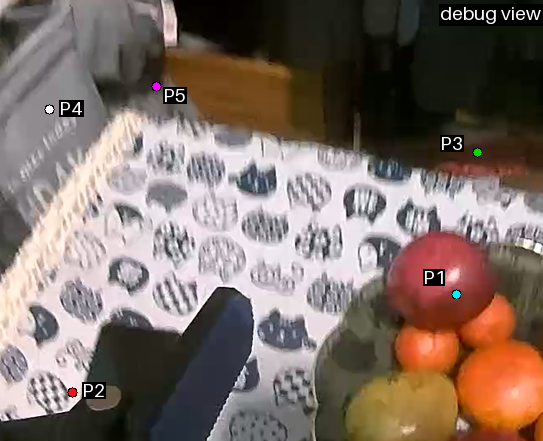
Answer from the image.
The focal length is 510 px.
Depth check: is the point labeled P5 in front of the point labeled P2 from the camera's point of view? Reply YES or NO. NO.
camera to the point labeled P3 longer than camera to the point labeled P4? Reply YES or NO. YES.
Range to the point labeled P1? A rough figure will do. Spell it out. Thirty centimetres.
